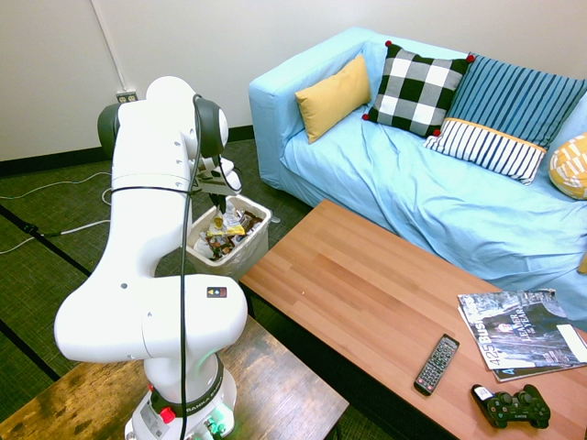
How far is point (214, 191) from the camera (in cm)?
118.3
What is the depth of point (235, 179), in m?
1.131
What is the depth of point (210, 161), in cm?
99.5
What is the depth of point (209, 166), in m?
1.004
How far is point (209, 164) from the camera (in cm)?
99.9
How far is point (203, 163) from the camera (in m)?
0.990
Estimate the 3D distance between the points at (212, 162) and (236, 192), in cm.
16.7
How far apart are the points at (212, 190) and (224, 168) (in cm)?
11.4
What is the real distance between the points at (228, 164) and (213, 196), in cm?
15.2
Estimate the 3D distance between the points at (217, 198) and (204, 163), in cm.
23.6
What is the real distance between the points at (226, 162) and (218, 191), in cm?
10.3
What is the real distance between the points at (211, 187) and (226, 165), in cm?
10.7
